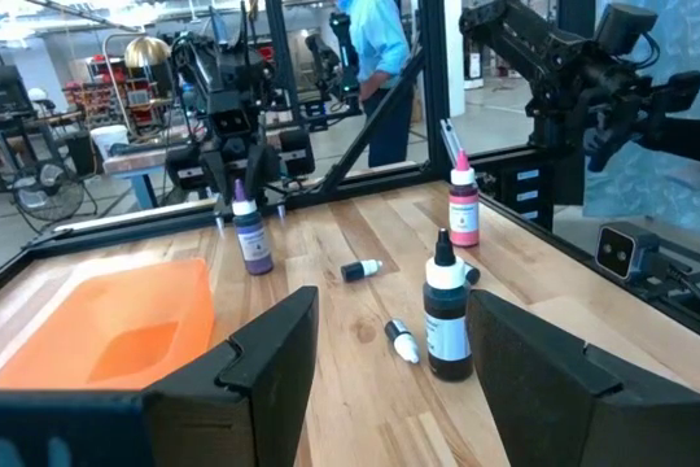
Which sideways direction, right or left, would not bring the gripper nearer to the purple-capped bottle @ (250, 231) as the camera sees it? right
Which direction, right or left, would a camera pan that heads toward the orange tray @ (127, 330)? left
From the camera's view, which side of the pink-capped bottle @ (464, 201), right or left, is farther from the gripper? right
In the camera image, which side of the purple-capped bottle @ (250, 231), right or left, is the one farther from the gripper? left
